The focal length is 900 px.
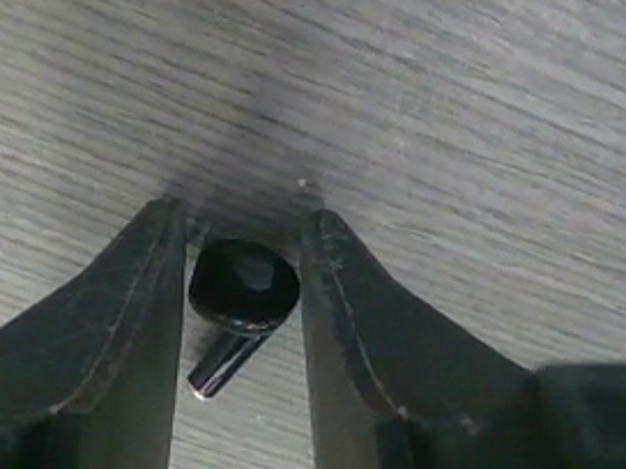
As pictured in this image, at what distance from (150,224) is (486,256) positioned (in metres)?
0.061

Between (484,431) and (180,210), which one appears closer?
(484,431)

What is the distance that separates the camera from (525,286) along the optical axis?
0.539 feet

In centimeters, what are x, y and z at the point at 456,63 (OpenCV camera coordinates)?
(2.3, -2.7, 14.2)

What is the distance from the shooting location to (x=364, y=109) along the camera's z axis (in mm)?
144

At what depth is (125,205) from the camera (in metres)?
0.148

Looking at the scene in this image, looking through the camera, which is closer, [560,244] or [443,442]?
[443,442]

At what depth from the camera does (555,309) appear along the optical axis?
0.550ft

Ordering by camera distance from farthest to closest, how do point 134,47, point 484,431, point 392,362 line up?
point 134,47
point 392,362
point 484,431

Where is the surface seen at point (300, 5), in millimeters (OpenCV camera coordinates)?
(-2, -35, 135)

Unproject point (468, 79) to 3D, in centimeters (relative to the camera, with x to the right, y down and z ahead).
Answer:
(2.5, -2.5, 14.4)

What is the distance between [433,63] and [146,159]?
0.049 m

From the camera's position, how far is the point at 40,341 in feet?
0.288

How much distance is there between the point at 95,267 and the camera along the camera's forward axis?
0.111 metres

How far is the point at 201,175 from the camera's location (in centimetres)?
14.7

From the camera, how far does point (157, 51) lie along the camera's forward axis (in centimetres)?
13.6

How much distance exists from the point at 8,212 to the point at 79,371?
0.074 meters

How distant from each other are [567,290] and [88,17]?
0.314ft

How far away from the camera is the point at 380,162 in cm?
14.9

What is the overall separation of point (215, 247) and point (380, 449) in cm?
9.3

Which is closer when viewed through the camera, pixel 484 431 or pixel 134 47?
pixel 484 431

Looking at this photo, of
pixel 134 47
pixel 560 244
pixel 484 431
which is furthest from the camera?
pixel 560 244

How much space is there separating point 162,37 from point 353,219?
4.5cm
